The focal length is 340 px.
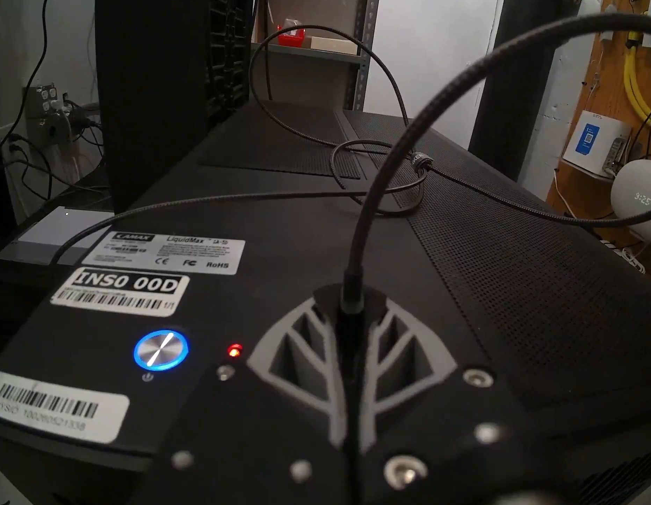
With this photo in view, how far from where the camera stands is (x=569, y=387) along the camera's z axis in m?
0.113

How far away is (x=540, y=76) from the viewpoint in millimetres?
1292

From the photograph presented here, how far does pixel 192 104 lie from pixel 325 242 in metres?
0.314

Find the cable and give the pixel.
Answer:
(441, 99)

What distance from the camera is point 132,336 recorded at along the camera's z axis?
118mm

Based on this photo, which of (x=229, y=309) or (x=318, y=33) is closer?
(x=229, y=309)

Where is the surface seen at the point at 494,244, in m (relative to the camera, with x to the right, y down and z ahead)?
(0.107, -0.004, 0.205)

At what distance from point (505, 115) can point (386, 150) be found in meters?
1.353

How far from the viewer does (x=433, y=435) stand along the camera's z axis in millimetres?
66

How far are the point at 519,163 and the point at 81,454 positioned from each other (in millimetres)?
1803

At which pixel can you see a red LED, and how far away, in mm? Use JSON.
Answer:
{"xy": [236, 350], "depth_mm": 119}

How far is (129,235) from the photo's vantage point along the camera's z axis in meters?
0.171

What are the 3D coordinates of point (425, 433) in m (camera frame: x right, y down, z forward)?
(0.020, 0.037, 0.067)

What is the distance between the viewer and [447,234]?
212mm

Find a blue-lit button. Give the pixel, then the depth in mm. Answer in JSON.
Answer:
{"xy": [159, 350], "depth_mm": 115}

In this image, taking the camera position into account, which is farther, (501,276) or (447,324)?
(501,276)

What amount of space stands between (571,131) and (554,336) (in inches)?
57.08

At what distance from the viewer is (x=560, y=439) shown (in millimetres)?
97

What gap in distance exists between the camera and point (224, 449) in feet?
0.219

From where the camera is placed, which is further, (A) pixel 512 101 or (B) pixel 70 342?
(A) pixel 512 101
